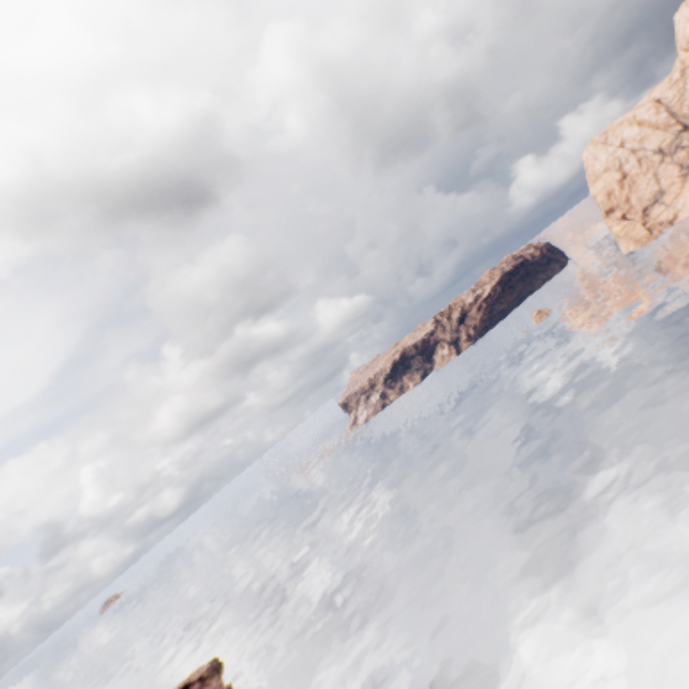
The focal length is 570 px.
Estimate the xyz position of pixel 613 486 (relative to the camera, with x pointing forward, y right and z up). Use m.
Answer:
(52.04, 25.18, -13.22)

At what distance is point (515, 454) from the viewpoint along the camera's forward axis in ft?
250

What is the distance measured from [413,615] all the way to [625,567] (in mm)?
24887

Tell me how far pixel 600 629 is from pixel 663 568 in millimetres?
6020

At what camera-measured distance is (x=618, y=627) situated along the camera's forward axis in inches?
1468

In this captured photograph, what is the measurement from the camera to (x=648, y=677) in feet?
107

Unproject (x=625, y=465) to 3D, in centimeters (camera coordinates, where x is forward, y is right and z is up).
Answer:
(5355, 2719, -1160)

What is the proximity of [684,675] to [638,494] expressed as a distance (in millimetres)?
19254

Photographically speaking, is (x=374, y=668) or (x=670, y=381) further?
(x=670, y=381)

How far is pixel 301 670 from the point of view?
67.6 m

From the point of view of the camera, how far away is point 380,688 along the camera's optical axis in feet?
172

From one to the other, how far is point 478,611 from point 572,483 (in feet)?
54.3

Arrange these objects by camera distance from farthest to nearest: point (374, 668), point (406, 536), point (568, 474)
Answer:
point (406, 536), point (568, 474), point (374, 668)

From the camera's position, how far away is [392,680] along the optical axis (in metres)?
51.9

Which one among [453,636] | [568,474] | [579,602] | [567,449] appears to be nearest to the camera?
[579,602]

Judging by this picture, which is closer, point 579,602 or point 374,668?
point 579,602

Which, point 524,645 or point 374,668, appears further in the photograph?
point 374,668

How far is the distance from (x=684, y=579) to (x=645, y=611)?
10.9 feet

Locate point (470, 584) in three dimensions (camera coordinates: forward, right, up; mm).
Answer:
(55978, 12548, -23405)

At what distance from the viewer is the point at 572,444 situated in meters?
66.1

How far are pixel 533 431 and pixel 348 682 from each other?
39.7 metres

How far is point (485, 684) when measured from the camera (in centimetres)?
4236

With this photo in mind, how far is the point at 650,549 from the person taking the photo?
41287 mm
